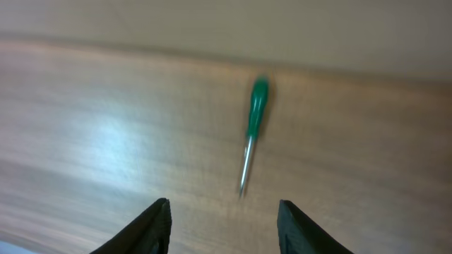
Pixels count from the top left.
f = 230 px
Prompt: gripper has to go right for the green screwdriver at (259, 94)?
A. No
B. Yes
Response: B

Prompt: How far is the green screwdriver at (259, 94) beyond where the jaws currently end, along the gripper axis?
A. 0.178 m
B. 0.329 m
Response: A

